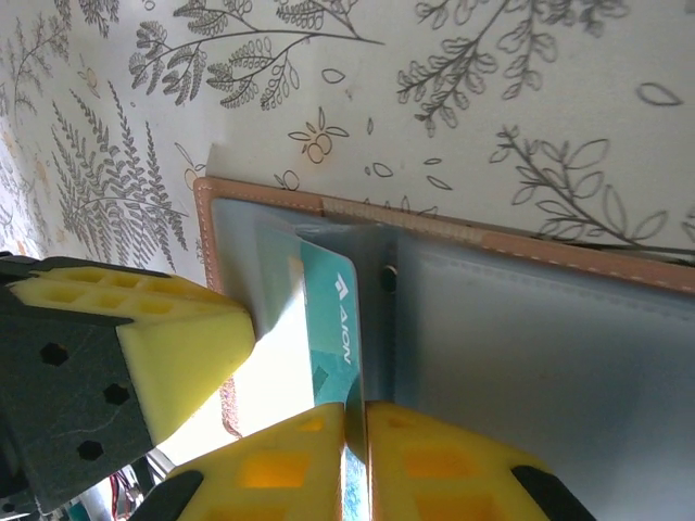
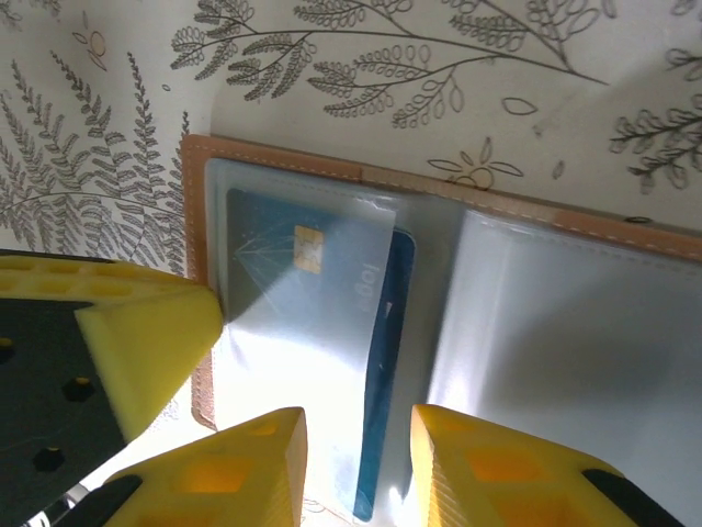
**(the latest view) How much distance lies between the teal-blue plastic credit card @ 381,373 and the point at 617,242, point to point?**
Around 61 millimeters.

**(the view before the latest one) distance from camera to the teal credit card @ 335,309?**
Roughly 97 millimeters from the viewpoint.

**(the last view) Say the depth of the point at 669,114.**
Its depth is about 72 millimeters.

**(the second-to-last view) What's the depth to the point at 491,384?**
I'd say 91 millimeters.

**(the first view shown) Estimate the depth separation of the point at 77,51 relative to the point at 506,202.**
Looks like 96 millimeters.

